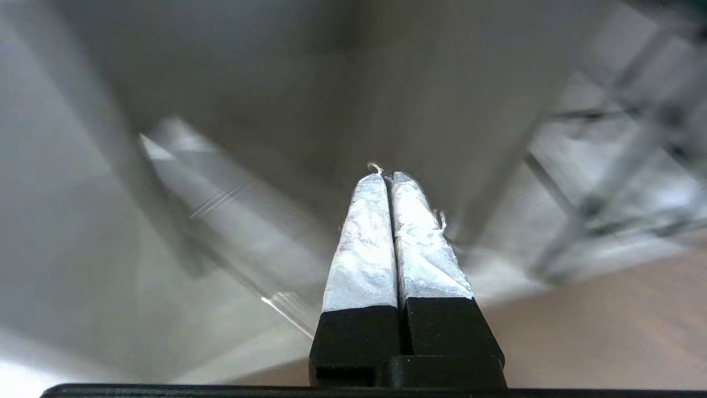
What's the range from the camera to the spot at pixel x=518, y=329? A rough figure will do. Answer in a sentence.
=> The estimated depth of the spot at pixel x=518, y=329 from the camera is 76 cm.
What's the range from the camera to the spot at pixel x=659, y=321? A rough figure will do. Answer in a sentence.
=> The estimated depth of the spot at pixel x=659, y=321 from the camera is 80 cm.
What's the range from the camera to the spot at pixel x=698, y=326? A rough figure will do. Answer in a sentence.
=> The estimated depth of the spot at pixel x=698, y=326 from the camera is 80 cm.
What's the range from the camera to the spot at pixel x=552, y=365? A rough figure will do. Answer in a sentence.
=> The estimated depth of the spot at pixel x=552, y=365 from the camera is 72 cm.
What's the range from the camera to the spot at pixel x=117, y=350? A rough figure will do. Answer in a sentence.
=> The estimated depth of the spot at pixel x=117, y=350 from the camera is 60 cm.
What's the range from the camera to the spot at pixel x=624, y=290? A rough figure will do. Answer in a sentence.
=> The estimated depth of the spot at pixel x=624, y=290 from the camera is 83 cm.
Distance of the spot at pixel x=118, y=362 from the lens? A rough figure will do. Answer in a sentence.
=> As far as I can tell, the spot at pixel x=118, y=362 is 60 cm from the camera.
